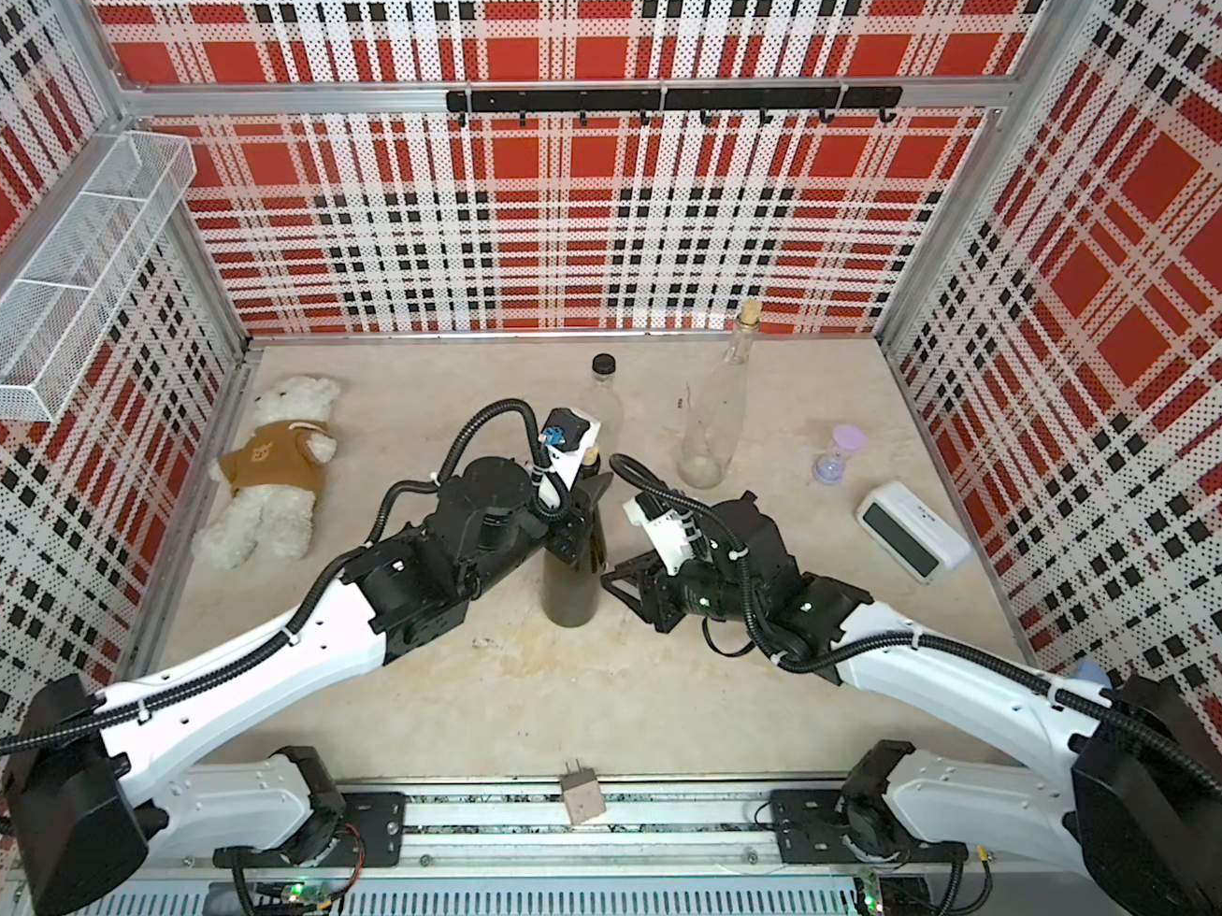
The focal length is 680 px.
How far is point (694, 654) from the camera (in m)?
0.884
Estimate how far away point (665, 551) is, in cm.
72.5
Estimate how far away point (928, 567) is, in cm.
90.3
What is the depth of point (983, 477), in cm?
102.7
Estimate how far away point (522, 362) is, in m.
1.209
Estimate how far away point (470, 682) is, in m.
0.853
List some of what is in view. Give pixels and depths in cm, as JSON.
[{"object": "small clear black-capped bottle", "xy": [603, 364], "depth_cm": 84.3}, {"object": "white teddy bear brown shirt", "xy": [271, 476], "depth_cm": 98.1}, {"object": "small beige plug adapter", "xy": [583, 797], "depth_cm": 75.0}, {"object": "white rectangular device", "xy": [889, 514], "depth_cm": 93.1}]
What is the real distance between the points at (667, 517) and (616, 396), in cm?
21.7
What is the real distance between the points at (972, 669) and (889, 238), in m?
0.819
